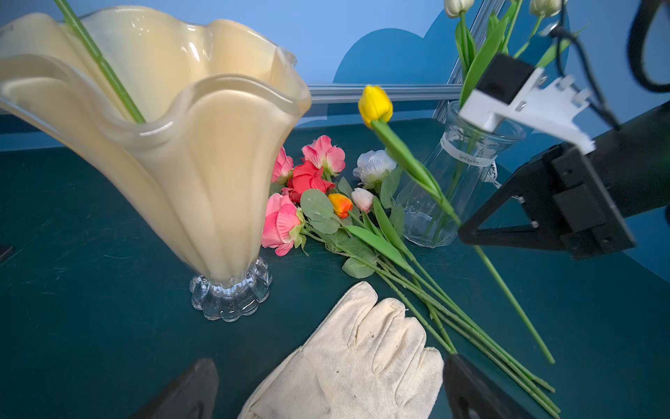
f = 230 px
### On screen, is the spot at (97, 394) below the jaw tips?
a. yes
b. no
a. yes

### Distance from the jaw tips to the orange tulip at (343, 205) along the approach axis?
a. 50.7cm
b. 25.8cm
b. 25.8cm

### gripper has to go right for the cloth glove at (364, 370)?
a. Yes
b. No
a. Yes

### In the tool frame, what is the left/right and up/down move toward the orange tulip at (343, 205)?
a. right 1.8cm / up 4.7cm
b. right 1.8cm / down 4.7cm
b. right 1.8cm / down 4.7cm

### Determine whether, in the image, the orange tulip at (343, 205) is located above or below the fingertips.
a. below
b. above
b. above

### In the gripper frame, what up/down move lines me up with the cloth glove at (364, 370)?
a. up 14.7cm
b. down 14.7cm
b. down 14.7cm

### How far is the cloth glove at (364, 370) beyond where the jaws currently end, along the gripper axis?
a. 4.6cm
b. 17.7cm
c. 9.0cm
c. 9.0cm

